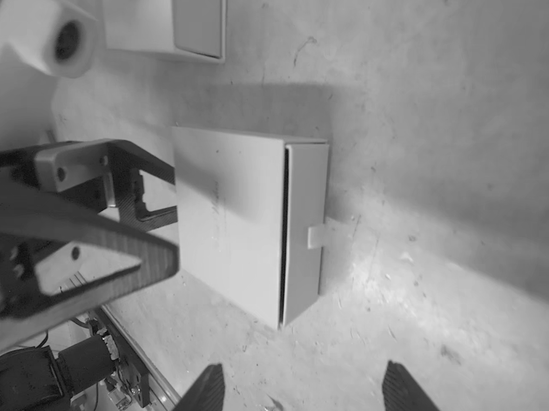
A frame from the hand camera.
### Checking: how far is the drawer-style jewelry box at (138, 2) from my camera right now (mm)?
It's about 185 mm away.

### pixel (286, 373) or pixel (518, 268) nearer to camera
Going with pixel (518, 268).

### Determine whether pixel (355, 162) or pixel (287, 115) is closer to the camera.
pixel (355, 162)

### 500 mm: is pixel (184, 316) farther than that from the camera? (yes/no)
No

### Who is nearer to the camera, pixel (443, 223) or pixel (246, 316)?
Pixel (443, 223).

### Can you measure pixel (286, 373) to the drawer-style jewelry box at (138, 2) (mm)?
They're about 250 mm apart.

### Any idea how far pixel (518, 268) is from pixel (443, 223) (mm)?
30 mm

